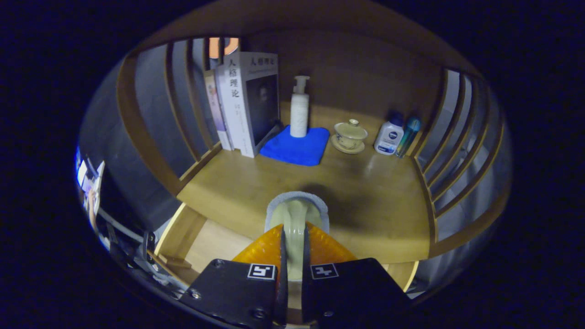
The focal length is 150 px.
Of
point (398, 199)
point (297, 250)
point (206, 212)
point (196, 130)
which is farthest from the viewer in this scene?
point (196, 130)

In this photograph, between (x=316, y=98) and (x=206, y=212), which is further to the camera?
(x=316, y=98)

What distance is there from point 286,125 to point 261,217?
0.32 metres

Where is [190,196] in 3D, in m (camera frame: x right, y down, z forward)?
(-0.220, 0.069, 0.240)

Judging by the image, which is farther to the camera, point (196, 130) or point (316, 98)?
point (316, 98)

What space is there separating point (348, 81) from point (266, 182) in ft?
1.08

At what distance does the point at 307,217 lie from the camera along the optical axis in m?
0.15

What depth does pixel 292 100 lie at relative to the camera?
324 mm

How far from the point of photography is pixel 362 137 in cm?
31.4

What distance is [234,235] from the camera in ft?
0.97

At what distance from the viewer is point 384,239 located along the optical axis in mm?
184

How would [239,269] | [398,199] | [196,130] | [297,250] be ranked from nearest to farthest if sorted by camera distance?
1. [239,269]
2. [297,250]
3. [398,199]
4. [196,130]

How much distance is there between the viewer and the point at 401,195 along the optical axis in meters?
0.25

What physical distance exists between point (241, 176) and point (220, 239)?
0.19 metres

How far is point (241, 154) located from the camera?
1.130 ft

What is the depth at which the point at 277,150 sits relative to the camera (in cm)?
32.7

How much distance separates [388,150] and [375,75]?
0.760ft

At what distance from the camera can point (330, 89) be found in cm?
31.3

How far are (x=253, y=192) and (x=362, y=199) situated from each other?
20.4 centimetres

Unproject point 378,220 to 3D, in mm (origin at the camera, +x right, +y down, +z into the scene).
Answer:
(145, 108, 214)

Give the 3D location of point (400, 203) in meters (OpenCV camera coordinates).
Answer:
(0.213, 0.086, 0.237)

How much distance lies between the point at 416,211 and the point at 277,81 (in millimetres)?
482

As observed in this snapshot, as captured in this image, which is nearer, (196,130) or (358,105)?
(196,130)
